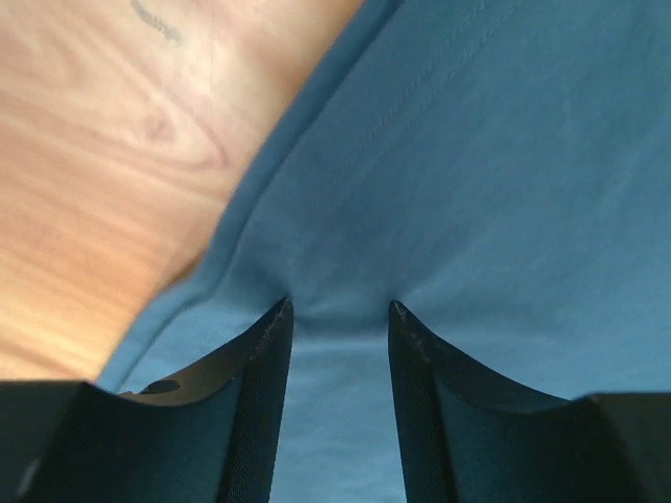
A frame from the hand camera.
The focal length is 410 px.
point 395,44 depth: 10.1 centimetres
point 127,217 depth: 12.8 centimetres
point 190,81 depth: 10.5 centimetres
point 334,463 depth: 22.1 centimetres
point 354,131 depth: 11.3 centimetres
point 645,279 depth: 15.0 centimetres
